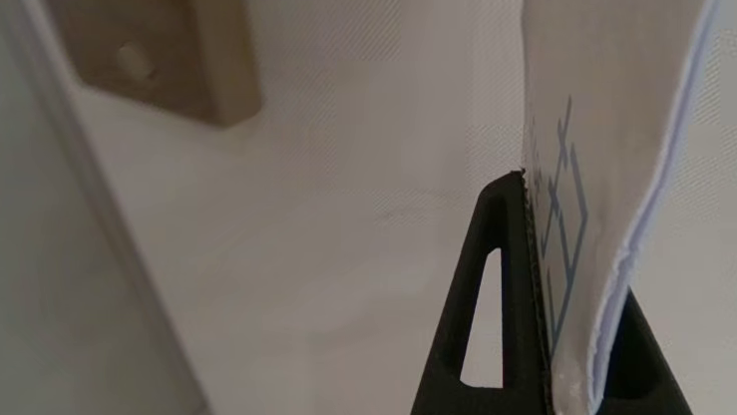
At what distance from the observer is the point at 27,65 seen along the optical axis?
0.632 meters

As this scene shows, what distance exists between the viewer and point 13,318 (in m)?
0.729

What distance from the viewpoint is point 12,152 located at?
65.6 centimetres

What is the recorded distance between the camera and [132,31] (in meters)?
0.244

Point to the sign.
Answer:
(624, 19)

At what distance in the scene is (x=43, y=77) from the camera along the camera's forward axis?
2.121 feet

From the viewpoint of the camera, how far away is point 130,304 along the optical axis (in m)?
0.849

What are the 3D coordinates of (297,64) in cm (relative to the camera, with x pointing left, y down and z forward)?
(2.4, -5.0, 23.4)

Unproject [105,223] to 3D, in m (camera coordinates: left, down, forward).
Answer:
(0.289, 0.020, 0.770)

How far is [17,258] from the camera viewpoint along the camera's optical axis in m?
0.705

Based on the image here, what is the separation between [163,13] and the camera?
22.9 cm
